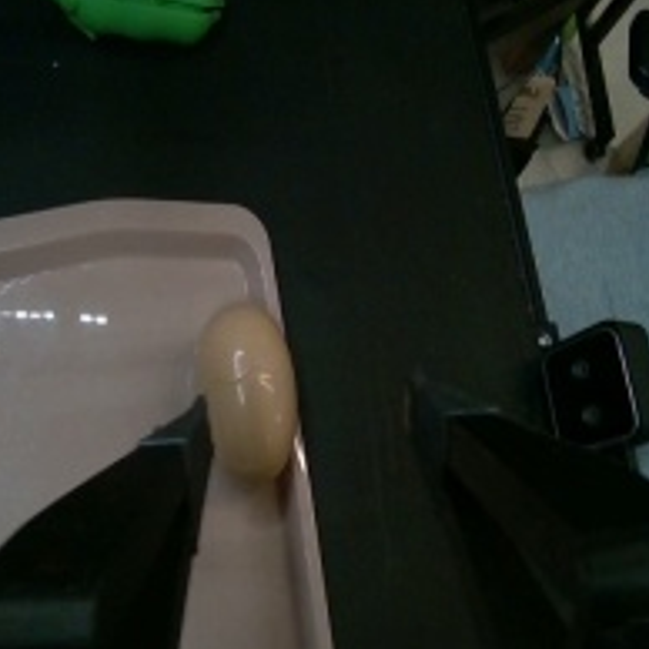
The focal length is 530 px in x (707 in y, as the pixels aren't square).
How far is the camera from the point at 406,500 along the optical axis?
0.277m

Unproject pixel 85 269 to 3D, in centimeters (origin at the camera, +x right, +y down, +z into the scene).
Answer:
(-11.9, -2.1, 25.6)

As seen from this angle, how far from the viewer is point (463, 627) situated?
26.9 centimetres

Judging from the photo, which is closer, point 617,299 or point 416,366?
point 416,366

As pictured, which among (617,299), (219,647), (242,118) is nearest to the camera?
(219,647)

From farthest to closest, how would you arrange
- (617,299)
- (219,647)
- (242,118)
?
(617,299), (242,118), (219,647)

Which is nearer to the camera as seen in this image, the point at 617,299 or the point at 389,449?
the point at 389,449

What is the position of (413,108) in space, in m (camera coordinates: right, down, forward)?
(0.058, -0.106, 0.346)

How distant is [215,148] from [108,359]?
0.360 ft

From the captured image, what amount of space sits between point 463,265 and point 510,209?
0.052 m

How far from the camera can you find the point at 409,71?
0.354 metres

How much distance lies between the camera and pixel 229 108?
12.13 inches

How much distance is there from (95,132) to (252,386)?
0.482ft

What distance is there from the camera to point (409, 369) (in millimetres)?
296

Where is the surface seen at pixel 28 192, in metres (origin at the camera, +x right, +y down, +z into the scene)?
(-0.152, -0.051, 0.262)

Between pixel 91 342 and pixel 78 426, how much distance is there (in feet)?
0.102

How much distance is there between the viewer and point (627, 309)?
45.5 centimetres

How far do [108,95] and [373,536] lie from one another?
0.231m

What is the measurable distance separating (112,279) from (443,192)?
20.2cm

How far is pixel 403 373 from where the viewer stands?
29.5 centimetres

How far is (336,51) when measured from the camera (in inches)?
13.43

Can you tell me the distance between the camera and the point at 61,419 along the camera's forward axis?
9.23 inches
